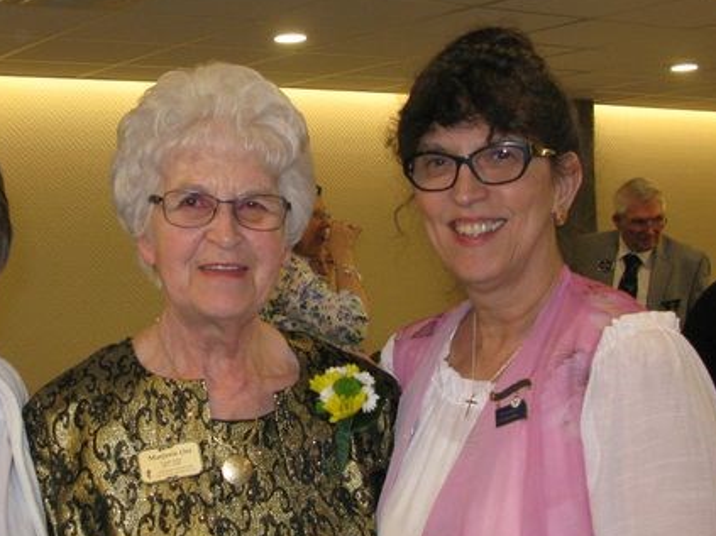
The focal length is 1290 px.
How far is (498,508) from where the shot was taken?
78.3 inches

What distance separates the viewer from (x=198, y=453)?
7.17ft

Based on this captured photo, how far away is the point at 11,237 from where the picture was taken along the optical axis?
2.28 meters

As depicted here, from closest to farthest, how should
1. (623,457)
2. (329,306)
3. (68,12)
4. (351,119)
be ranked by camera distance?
(623,457) → (329,306) → (68,12) → (351,119)

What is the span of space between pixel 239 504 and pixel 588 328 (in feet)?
2.10

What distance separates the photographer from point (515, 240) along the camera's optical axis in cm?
215

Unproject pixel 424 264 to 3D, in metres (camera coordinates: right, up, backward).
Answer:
(0.61, 0.03, -12.19)

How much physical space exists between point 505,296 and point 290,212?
0.42 meters

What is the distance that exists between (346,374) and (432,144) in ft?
1.41

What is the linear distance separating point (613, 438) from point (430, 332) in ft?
2.15

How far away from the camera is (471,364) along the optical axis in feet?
7.49

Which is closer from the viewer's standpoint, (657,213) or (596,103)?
(657,213)

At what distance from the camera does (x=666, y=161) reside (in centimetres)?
1365

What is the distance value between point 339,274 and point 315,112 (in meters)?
5.53

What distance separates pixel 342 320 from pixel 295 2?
9.09 ft

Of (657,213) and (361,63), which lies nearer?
(657,213)

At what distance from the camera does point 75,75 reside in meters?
9.88

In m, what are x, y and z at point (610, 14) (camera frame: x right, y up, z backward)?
(1.49, 1.50, -7.77)

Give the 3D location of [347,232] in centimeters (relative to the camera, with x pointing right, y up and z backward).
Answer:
(-5, 18, -646)

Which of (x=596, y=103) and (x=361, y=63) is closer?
(x=361, y=63)

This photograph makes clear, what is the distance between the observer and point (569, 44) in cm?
889

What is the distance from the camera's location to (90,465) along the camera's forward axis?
2.17 meters

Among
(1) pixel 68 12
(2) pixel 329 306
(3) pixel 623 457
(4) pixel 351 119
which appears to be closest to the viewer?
(3) pixel 623 457
